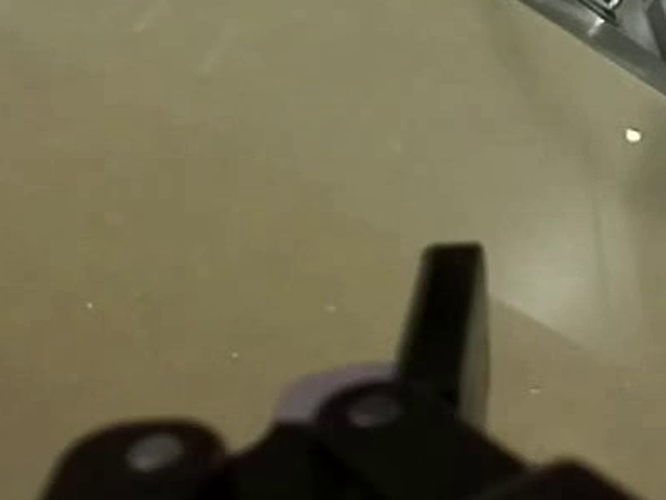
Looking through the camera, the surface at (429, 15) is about 363 mm away.
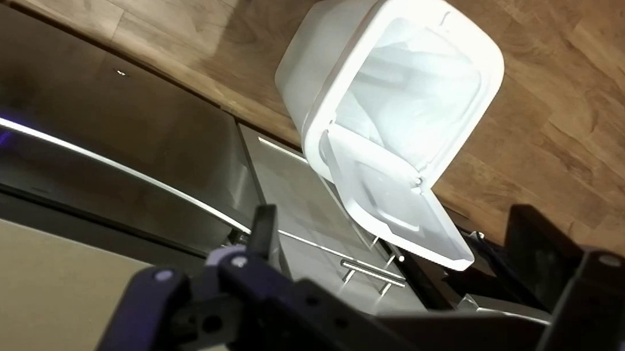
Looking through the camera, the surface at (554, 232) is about 133 mm away.
